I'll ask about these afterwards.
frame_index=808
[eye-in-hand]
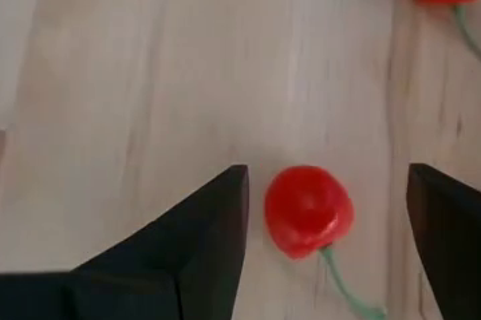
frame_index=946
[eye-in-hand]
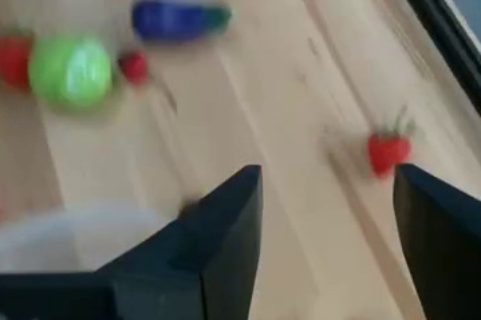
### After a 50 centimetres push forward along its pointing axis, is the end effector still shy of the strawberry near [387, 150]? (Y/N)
N.

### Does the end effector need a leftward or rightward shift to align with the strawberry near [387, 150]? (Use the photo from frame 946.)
Right.

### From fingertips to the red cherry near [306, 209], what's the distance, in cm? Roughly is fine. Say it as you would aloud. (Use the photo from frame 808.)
One centimetre.

